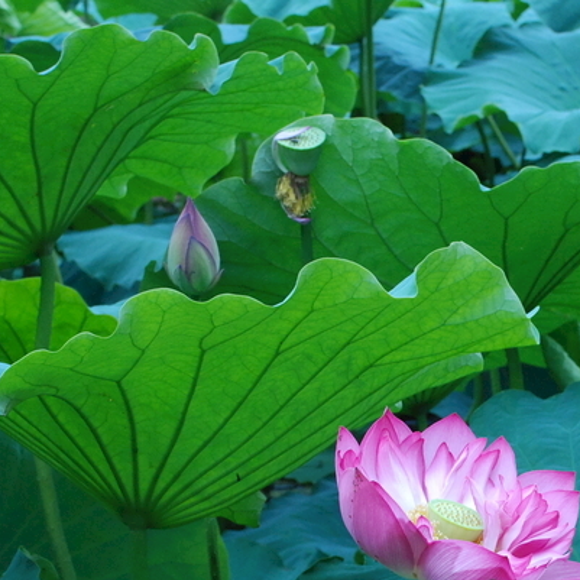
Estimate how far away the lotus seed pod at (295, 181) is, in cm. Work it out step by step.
Edge pixels: (307, 125), (290, 219)
Real span ≈ 7.5 cm
Span in pixels = √((307 − 290)² + (219 − 125)²) = 96 px
Focal length ≈ 4440 px
Depth = focal length × real span ÷ span in pixels = 4440 × 7.5 ÷ 96 = 346.9 cm
